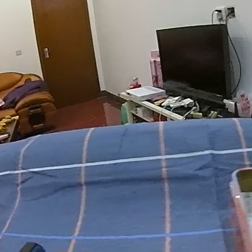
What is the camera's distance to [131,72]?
323.4 cm

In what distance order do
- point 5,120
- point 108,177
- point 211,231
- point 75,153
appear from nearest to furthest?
point 211,231 < point 108,177 < point 75,153 < point 5,120

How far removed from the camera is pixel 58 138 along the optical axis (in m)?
0.338

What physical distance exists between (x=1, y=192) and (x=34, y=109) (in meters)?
3.007

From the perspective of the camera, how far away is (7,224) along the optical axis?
272 mm

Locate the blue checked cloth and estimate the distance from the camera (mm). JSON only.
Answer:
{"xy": [142, 176], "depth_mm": 279}

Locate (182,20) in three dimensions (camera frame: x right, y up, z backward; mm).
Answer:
(418, 850, -1986)

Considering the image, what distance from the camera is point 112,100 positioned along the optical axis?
4.305 m

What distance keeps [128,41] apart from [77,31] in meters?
1.449

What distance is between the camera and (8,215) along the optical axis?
0.942 ft

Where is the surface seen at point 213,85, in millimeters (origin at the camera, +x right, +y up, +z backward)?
(531, 258, -1577)

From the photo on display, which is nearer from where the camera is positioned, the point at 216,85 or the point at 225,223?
the point at 225,223

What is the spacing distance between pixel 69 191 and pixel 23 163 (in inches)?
3.18

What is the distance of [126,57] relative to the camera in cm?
331.7

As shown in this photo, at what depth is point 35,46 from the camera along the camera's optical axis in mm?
3968

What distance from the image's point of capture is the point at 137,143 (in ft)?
0.992

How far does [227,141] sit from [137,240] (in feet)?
0.469

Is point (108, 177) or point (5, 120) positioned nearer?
point (108, 177)
